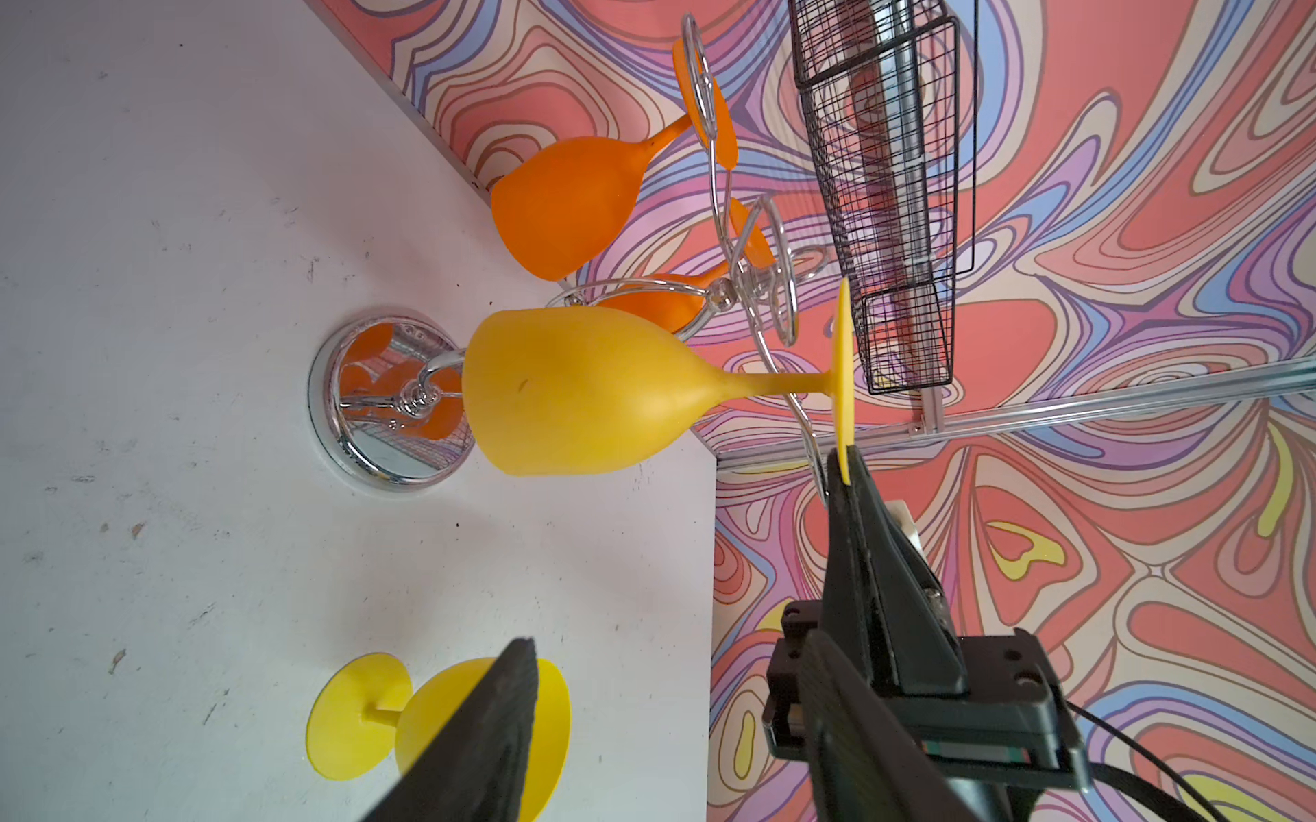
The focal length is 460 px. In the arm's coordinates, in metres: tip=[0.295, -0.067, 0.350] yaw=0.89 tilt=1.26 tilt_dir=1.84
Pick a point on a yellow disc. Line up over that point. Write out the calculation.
Yellow disc: pixel (349, 743)
Going straight down, the gripper lands at: (86, 645)
Offset right in the image ≈ 0.149 m
Offset up in the image ≈ -0.065 m
Image right, in the arm's axes = (cos(yaw), sin(yaw)) = (cos(0.89), sin(0.89)) = (0.629, 0.777)
Image up, in the arm's axes = (-sin(yaw), cos(yaw)) = (-0.777, 0.629)
Move = offset right × image right + offset up × image up = 0.149 × (0.629, 0.777) + (-0.065) × (-0.777, 0.629) = (0.144, 0.075) m
New position = tip + move = (0.295, -0.067) + (0.144, 0.075) = (0.439, 0.008) m
Distance to move = √(0.144² + 0.075²) = 0.162 m
Lined up before the move (within 0.02 m)? 0.162 ≥ 0.02, so no
